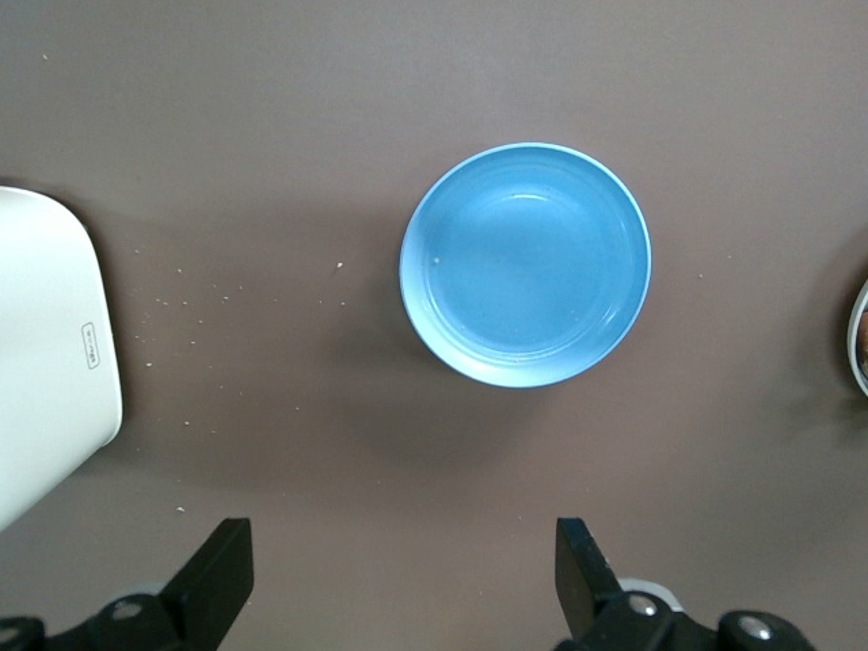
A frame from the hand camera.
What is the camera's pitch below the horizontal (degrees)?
70 degrees
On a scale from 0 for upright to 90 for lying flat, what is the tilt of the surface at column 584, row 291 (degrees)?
83 degrees
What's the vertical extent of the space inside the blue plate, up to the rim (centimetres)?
1.9 centimeters
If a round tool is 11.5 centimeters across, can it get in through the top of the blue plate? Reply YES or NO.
YES
